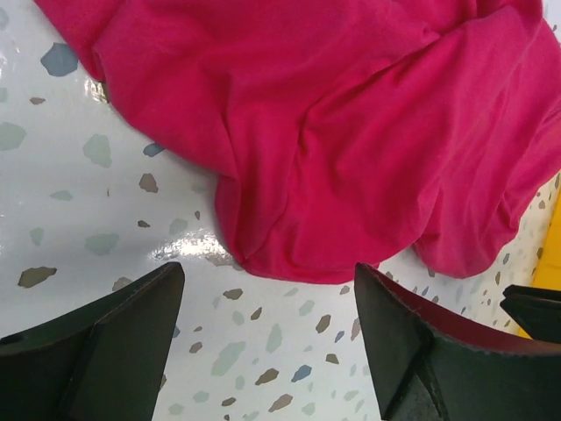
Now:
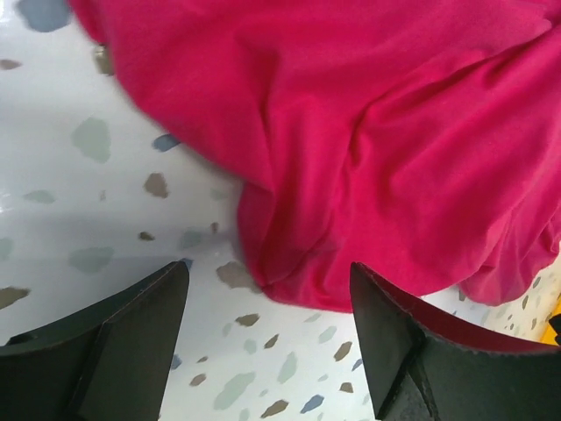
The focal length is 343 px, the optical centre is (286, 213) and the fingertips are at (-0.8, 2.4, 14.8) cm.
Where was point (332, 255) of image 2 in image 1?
[295, 230]
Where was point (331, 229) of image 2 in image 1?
[289, 208]
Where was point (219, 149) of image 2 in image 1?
[194, 151]
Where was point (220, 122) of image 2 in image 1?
[192, 130]
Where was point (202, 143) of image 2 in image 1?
[181, 148]
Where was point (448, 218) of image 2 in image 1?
[387, 192]
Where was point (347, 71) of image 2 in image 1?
[285, 83]
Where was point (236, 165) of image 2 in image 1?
[208, 162]
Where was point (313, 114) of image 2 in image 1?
[263, 118]
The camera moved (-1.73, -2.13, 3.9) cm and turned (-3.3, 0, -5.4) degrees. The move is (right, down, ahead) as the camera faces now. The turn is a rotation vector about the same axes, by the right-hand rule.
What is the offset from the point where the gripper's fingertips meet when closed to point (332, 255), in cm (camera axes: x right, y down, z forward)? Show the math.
In image 1: (295, 230)
Lens distortion: small
Corrected for the turn = (295, 230) rotated by (3.3, 0, 5.4) degrees = (294, 211)
Disparity in y = 211 - 255 = -44 px
Pixels from centre = 211 - 213 = -2 px
Depth = (focal length × move down - pixels from centre × move ahead) / disparity = (343 × (-2.13) - (-2) × 3.9) / (-44) = (-730.59 - (-7.8)) / (-44) = -722.79 / (-44) = 16.4 cm
Right of the camera = (x - centre x) × depth / focal length = (332 - 286) × 16.4 / 343 = 2.2 cm
Down from the camera = (y - centre y) × depth / focal length = (255 - 213) × 16.4 / 343 = 2.0 cm
Offset = (right, down, depth) - fingertips = (2.2, 2.0, 16.4) - (-0.8, 2.4, 14.8) = (3.0, -0.4, 1.6) cm
Is that point where the fingertips would close? maybe
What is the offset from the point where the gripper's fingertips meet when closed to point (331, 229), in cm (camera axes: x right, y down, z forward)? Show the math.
In image 1: (289, 208)
Lens distortion: small
Corrected for the turn = (289, 208) rotated by (3.3, 0, 5.4) degrees = (290, 189)
Disparity in x = 290 - 331 = -41 px
Pixels from centre = 290 - 286 = 4 px
Depth = (focal length × move right - pixels from centre × move ahead) / disparity = (343 × (-1.73) - 4 × 3.9) / (-41) = (-593.39 - 15.6) / (-41) = -608.99 / (-41) = 14.9 cm
Right of the camera = (x - centre x) × depth / focal length = (331 - 286) × 14.9 / 343 = 2.0 cm
Down from the camera = (y - centre y) × depth / focal length = (229 - 213) × 14.9 / 343 = 0.7 cm
Offset = (right, down, depth) - fingertips = (2.0, 0.7, 14.9) - (-0.8, 2.4, 14.8) = (2.8, -1.7, 0.1) cm
Is that point where the fingertips would close? maybe
